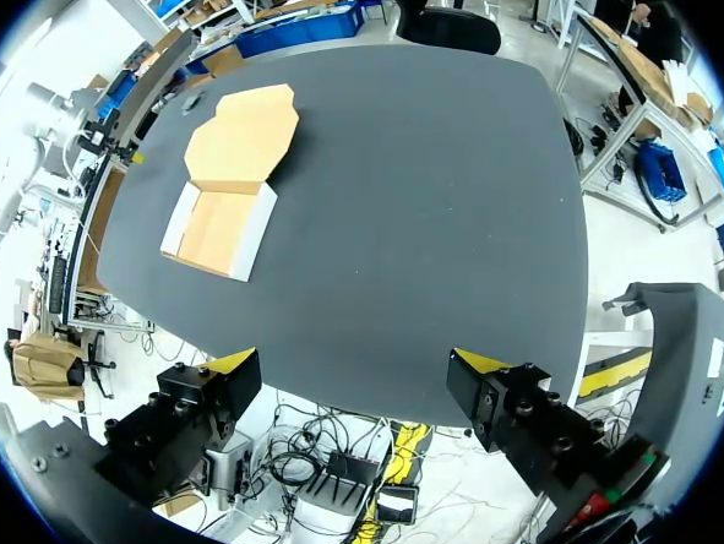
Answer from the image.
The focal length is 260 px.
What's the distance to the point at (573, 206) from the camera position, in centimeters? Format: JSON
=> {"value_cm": 27.7}
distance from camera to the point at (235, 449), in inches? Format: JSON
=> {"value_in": 32.1}
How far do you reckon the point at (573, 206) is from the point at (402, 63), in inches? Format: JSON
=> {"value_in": 16.4}
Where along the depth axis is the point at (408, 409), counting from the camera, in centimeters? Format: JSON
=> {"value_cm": 27.5}
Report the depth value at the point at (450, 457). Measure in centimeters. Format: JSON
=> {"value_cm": 84.5}
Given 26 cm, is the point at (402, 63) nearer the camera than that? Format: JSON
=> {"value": false}
